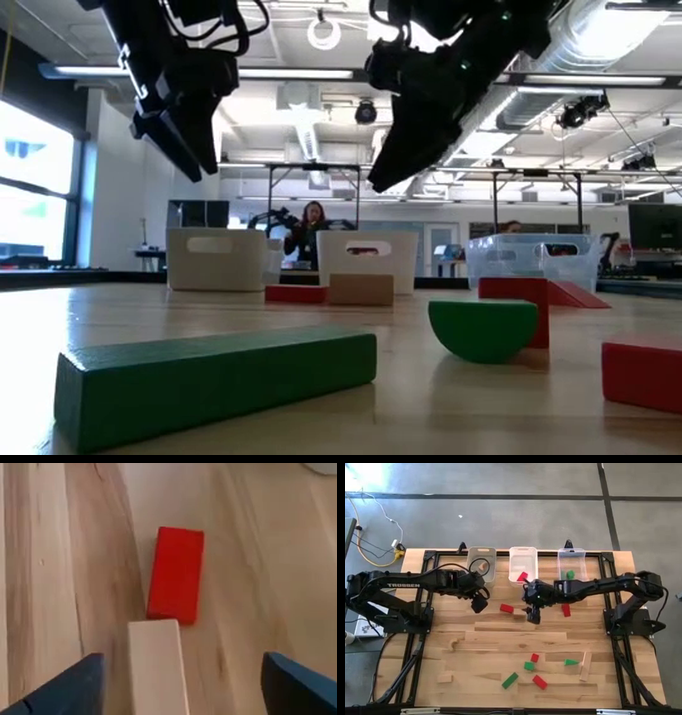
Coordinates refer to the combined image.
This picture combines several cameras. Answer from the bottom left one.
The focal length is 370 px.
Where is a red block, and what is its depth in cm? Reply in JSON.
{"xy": [177, 571], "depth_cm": 23.4}
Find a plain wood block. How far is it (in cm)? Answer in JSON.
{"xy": [159, 691], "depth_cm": 19.4}
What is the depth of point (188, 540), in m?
0.242
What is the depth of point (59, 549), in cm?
25.2
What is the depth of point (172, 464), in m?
0.280
